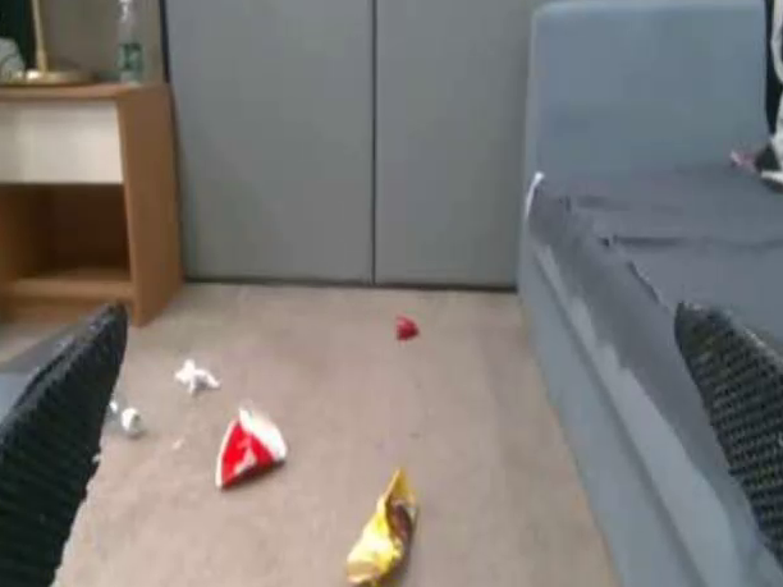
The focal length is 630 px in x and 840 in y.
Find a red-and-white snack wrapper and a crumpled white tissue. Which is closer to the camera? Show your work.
Red-and-white snack wrapper: pixel (248, 448), depth ≈ 99.1 cm
Crumpled white tissue: pixel (196, 376), depth ≈ 123.4 cm
Depths: 99.1 < 123.4
Answer: red-and-white snack wrapper
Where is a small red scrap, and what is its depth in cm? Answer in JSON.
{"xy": [404, 329], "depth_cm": 140.4}
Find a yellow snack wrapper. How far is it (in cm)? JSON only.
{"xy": [383, 531], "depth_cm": 82.4}
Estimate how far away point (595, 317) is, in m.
0.826
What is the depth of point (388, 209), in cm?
164.4
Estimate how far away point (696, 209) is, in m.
0.999
